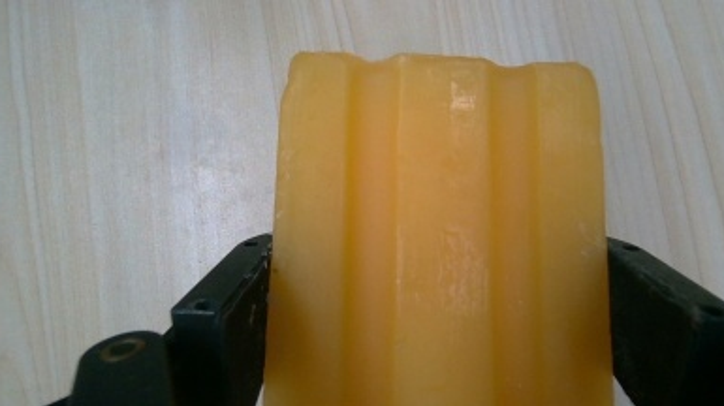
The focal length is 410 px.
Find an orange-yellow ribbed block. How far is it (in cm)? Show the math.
Position in the image: (439, 352)
Opposite edges: (275, 252), (604, 252)
Apparent size = 604 − 275 = 329 px
Physical size ≈ 6.6 cm
Depth = focal length × physical size / apparent size = 410 × 6.6 / 329 = 8.2 cm
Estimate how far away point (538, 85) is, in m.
0.09
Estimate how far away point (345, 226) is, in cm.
8.2
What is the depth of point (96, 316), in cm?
16.4
